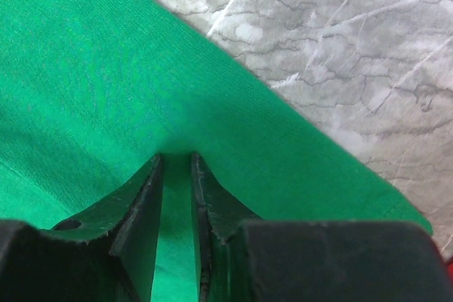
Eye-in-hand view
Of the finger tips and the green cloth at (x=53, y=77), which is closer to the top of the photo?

the green cloth at (x=53, y=77)

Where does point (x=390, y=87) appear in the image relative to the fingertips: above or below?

above

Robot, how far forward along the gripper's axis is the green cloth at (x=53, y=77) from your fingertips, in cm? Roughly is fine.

2

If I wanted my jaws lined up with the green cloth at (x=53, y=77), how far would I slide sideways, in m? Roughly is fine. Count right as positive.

-0.05

